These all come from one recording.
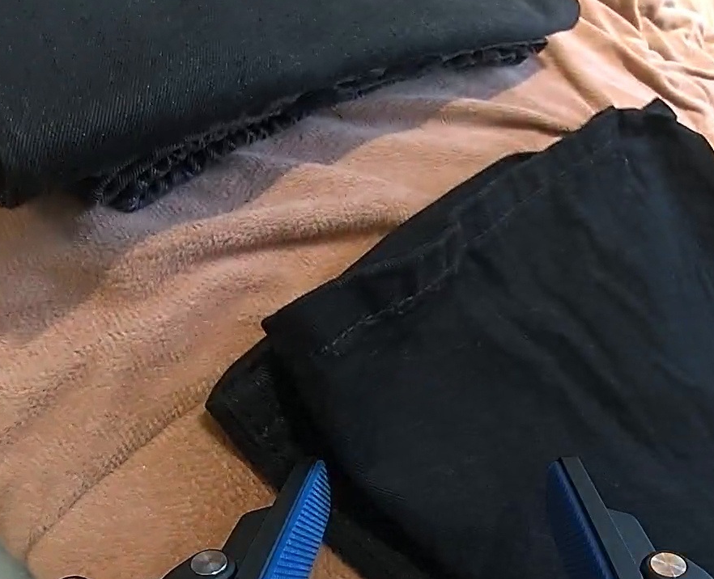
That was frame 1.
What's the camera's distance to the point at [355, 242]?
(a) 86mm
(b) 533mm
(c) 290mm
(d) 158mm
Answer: d
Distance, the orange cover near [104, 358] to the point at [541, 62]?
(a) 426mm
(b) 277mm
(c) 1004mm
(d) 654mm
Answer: b
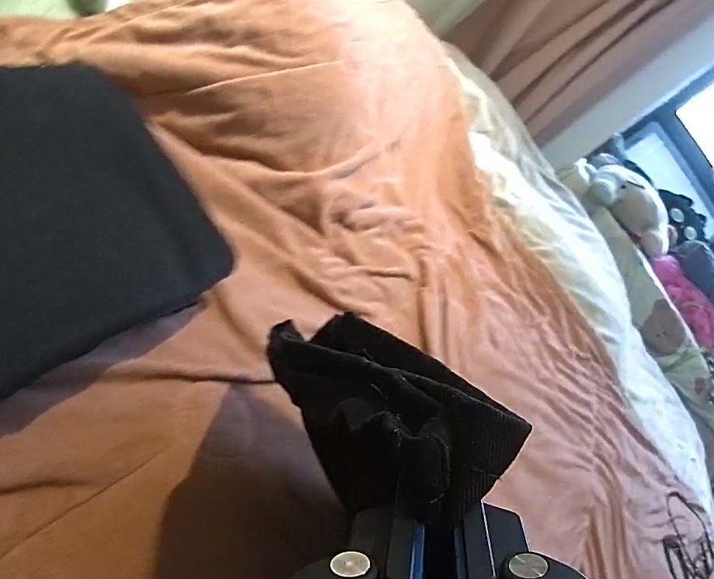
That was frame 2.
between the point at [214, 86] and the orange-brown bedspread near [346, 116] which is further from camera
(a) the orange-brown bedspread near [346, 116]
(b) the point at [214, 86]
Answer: a
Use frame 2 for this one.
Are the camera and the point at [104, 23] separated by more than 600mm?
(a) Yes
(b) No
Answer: b
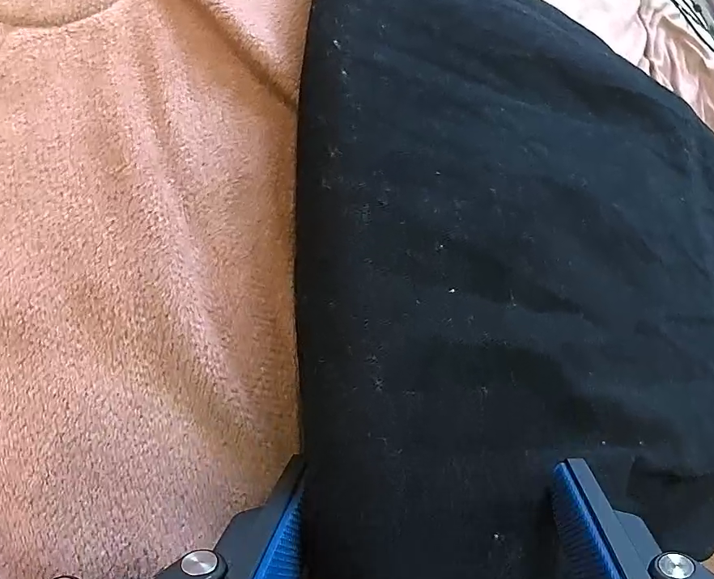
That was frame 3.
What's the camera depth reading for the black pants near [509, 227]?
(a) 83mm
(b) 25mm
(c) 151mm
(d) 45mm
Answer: c
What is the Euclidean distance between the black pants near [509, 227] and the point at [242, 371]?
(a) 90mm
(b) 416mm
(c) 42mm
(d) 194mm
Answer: a
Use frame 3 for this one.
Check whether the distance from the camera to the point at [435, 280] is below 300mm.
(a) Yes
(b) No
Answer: a
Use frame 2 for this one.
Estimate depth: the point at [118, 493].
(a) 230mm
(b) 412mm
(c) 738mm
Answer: a
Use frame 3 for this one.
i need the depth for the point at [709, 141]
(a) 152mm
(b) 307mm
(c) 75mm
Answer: b
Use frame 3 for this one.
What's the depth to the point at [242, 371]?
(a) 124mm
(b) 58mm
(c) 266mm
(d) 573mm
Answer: a
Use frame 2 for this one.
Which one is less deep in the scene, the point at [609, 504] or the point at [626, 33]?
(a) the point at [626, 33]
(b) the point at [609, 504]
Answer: b
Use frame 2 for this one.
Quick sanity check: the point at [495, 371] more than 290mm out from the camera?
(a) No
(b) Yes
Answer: b
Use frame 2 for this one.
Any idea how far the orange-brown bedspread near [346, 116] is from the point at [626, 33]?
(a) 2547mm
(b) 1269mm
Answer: b
